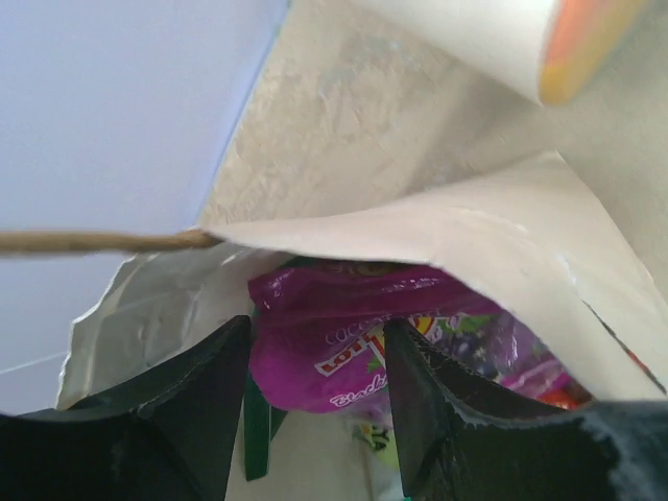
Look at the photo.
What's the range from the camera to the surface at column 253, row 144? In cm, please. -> 45.4 centimetres
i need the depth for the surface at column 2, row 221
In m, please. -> 0.342 metres
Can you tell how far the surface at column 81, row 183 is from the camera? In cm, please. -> 37.3 centimetres
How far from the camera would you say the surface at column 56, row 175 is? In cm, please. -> 35.1 centimetres
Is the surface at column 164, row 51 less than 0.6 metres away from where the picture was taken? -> yes
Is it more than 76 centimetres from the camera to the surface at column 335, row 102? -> no
